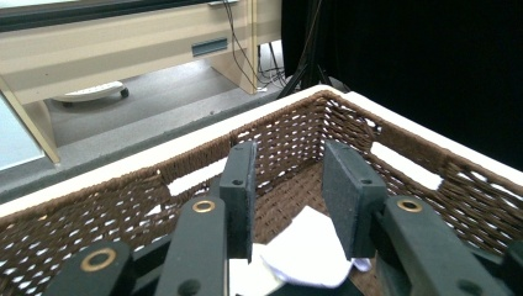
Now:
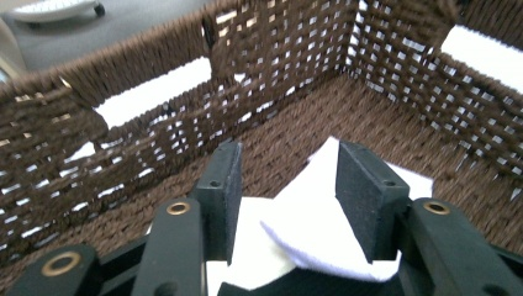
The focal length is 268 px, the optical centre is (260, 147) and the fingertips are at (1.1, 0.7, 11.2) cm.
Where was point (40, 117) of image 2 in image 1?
[141, 189]
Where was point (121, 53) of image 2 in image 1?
[188, 156]
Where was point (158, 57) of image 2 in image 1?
[205, 157]
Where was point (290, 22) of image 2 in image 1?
[280, 134]
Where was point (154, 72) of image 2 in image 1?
[202, 165]
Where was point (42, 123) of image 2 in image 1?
[141, 193]
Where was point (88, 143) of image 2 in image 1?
[158, 205]
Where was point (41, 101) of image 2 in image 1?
[145, 181]
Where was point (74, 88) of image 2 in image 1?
[162, 174]
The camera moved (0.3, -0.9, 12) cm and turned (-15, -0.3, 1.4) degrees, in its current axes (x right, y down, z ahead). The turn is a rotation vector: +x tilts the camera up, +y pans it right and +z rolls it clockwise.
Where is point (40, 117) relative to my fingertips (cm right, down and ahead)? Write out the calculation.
In image 1: (141, 189)
Lens distortion: small
Without the rotation = (141, 189) rotated by (15, 0.3, -1.4) degrees = (144, 121)
Disparity in x = 144 - 40 = 104 px
Pixels from centre = 144 - 260 = -116 px
Depth = (focal length * move right - pixels from centre * move ahead) / disparity = (268 * 0.3 - (-116) * 12) / 104 = (80.4 - (-1392)) / 104 = 1472.4 / 104 = 14.2 cm
Right of the camera: about -11.9 cm
Down from the camera: about -1.6 cm
From the fingertips = (right, down, depth) - fingertips = (-11.9, -1.6, 14.2) - (1.1, 0.7, 11.2) = (-13.0, -2.3, 3.0) cm
Between the fingers? no
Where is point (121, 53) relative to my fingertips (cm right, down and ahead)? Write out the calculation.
In image 1: (188, 156)
Lens distortion: small
Without the rotation = (188, 156) rotated by (15, 0.3, -1.4) degrees = (187, 87)
Disparity in x = 187 - 121 = 66 px
Pixels from centre = 187 - 260 = -73 px
Depth = (focal length * move right - pixels from centre * move ahead) / disparity = (268 * 0.3 - (-73) * 12) / 66 = (80.4 - (-876)) / 66 = 956.4 / 66 = 14.5 cm
Right of the camera = (x - centre x) * depth / focal length = (121 - 260) * 14.5 / 268 = -7.5 cm
Down from the camera = (y - centre y) * depth / focal length = (53 - 147) * 14.5 / 268 = -5.1 cm
From the fingertips = (right, down, depth) - fingertips = (-7.5, -5.1, 14.5) - (1.1, 0.7, 11.2) = (-8.6, -5.8, 3.3) cm
Between the fingers? no
